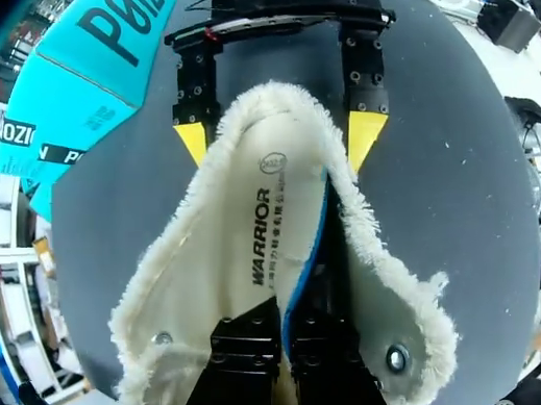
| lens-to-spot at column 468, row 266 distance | 10 cm. |
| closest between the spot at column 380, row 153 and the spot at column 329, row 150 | The spot at column 329, row 150. |
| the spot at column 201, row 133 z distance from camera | 12 cm. |
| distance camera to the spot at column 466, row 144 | 11 cm. |
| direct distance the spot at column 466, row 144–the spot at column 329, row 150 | 12 cm. |
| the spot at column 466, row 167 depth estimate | 11 cm. |
